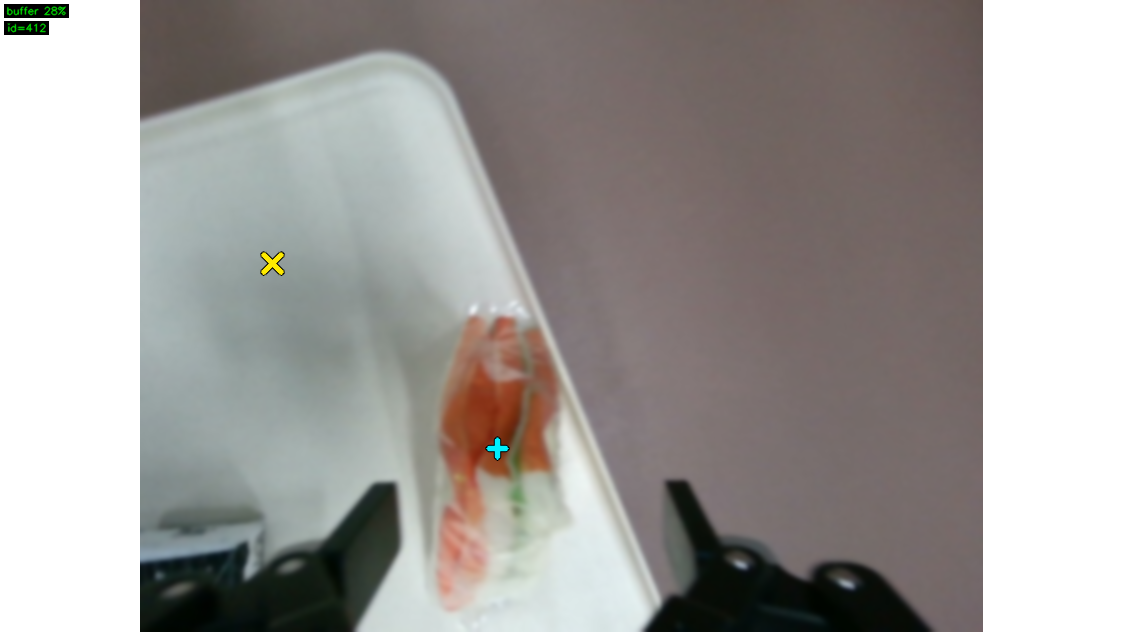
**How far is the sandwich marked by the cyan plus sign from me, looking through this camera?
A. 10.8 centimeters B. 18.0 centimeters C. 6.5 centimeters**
B

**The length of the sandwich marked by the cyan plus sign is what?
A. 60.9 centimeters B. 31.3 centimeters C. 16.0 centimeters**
C

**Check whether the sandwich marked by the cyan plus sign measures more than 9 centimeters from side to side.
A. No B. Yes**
A

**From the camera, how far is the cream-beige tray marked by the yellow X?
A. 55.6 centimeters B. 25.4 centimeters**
B

